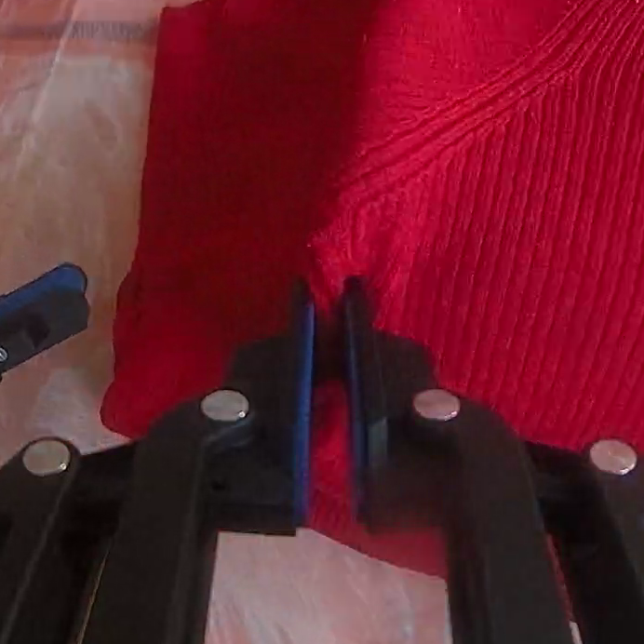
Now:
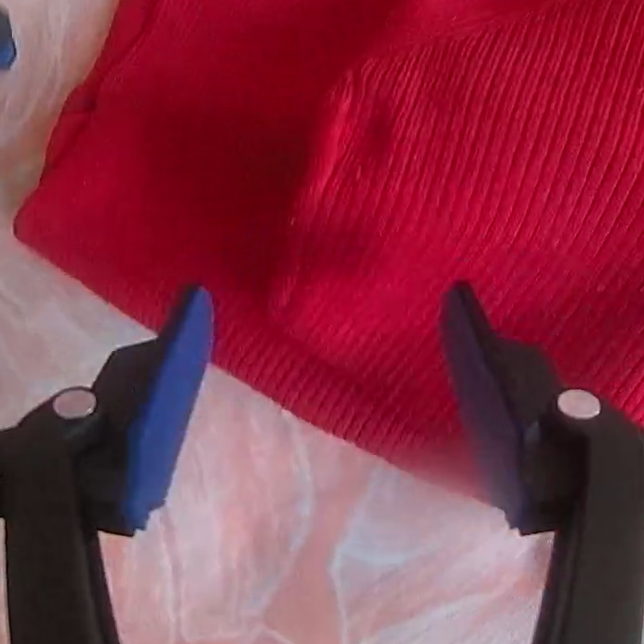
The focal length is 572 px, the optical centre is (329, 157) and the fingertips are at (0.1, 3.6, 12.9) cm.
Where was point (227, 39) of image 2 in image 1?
[249, 209]
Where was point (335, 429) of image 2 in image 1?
[418, 567]
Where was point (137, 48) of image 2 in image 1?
[168, 229]
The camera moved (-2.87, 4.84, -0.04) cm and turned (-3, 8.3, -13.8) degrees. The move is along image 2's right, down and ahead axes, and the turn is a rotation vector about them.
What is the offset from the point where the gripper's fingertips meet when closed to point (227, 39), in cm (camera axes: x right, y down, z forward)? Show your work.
Match in image 1: (249, 209)
Lens distortion: small
Without the rotation = (249, 209) rotated by (3, -8.3, 13.8) degrees = (156, 149)
Shift in y = 149 - 39 = 110 px
Pixels from centre = 149 - 157 = -8 px
Depth = (focal length * move down - pixels from centre * move ahead) / shift = (572 * 4.84 - (-8) * (-0.04)) / 110 = (2768.48 - 0.32) / 110 = 2768.16 / 110 = 25.2 cm
Right of the camera = (x - centre x) * depth / focal length = (227 - 329) * 25.2 / 572 = -4.5 cm
Down from the camera = (y - centre y) * depth / focal length = (39 - 157) * 25.2 / 572 = -5.2 cm
Offset = (right, down, depth) - fingertips = (-4.5, -5.2, 25.2) - (0.1, 3.6, 12.9) = (-4.6, -8.8, 12.3) cm
Is that point where the fingertips would close? no
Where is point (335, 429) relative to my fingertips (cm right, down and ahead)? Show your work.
Match in image 1: (418, 567)
Lens distortion: large, but it mostly cancels out here
Without the rotation = (418, 567) rotated by (3, -8.3, 13.8) degrees = (241, 523)
Shift in x = 241 - 335 = -94 px
Pixels from centre = 241 - 329 = -88 px
Depth = (focal length * move right - pixels from centre * move ahead) / shift = (572 * (-2.87) - (-88) * (-0.04)) / (-94) = (-1641.64 - 3.52) / (-94) = -1645.16 / (-94) = 17.5 cm
Right of the camera ≈ 0.2 cm
Down from the camera ≈ 9.1 cm
Offset = (right, down, depth) - fingertips = (0.2, 9.1, 17.5) - (0.1, 3.6, 12.9) = (0.1, 5.5, 4.6) cm
Is that point where the fingertips would close? no
